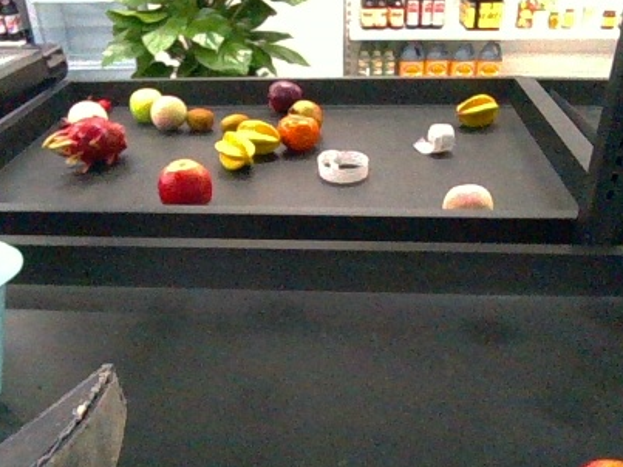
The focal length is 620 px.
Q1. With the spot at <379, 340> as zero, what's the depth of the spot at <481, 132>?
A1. 0.613 metres.

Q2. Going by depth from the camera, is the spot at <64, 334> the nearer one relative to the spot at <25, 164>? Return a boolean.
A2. True

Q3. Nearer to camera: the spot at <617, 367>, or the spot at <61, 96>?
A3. The spot at <617, 367>.

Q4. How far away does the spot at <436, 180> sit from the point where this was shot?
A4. 1.161 metres.

